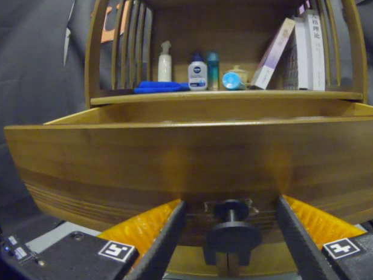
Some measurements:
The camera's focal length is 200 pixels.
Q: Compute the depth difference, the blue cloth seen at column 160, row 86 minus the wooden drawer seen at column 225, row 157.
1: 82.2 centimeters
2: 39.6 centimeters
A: 2
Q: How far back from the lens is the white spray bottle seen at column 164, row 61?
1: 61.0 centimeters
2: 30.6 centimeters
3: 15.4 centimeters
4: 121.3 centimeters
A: 1
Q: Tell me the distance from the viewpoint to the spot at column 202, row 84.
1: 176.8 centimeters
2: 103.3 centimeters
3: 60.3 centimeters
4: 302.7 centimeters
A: 3
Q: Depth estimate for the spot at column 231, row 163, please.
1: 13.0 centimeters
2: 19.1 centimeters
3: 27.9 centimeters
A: 1
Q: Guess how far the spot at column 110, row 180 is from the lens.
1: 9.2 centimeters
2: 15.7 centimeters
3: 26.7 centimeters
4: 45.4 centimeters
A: 2
